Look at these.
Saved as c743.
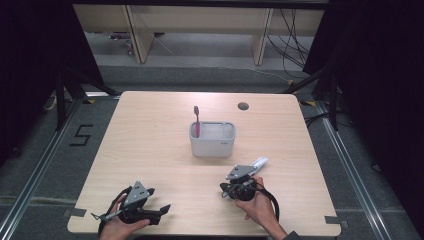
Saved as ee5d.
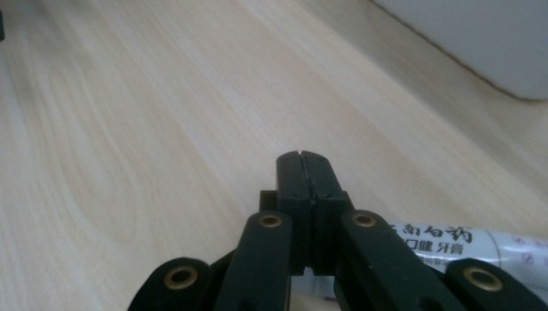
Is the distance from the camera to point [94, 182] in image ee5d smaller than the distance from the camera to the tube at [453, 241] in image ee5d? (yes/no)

no

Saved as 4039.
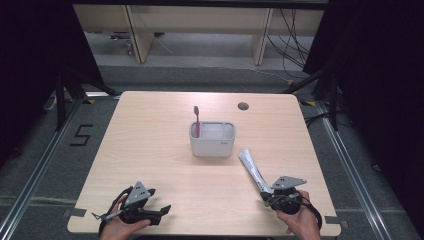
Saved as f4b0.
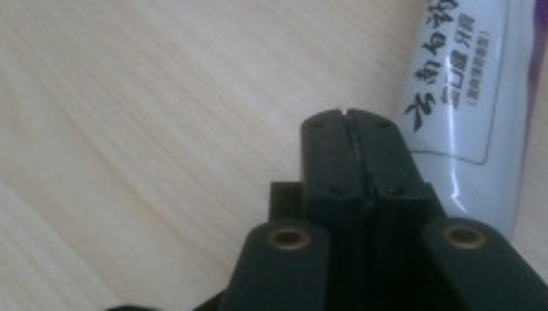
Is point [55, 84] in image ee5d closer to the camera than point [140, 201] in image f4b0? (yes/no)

no

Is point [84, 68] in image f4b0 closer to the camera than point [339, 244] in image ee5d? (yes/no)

no

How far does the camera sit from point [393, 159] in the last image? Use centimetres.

9 centimetres

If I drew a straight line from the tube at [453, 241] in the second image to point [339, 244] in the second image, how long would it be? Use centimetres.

4 centimetres

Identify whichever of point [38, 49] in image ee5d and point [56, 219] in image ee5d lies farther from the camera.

point [38, 49] in image ee5d

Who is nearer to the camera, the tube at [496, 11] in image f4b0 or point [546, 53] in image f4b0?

the tube at [496, 11] in image f4b0

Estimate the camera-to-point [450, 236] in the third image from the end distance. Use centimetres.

8 centimetres

